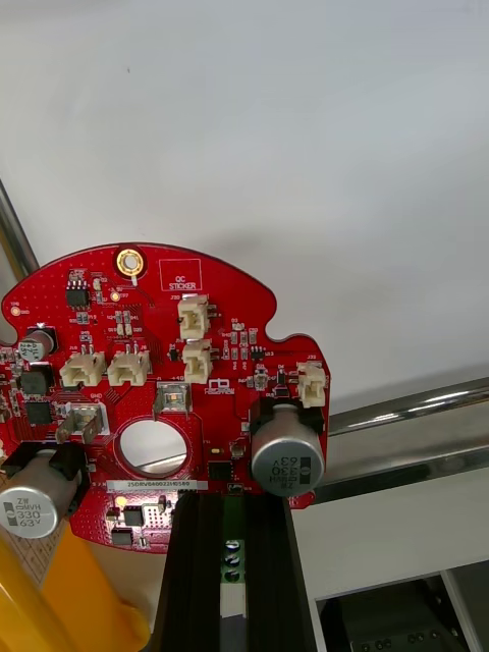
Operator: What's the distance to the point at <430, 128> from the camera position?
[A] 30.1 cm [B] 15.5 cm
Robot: B
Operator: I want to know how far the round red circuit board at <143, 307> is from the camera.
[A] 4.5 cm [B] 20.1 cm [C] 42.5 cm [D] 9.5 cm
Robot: D
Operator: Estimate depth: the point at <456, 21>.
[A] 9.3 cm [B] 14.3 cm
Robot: B
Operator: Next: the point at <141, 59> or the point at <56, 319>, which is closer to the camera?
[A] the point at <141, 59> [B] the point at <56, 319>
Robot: B
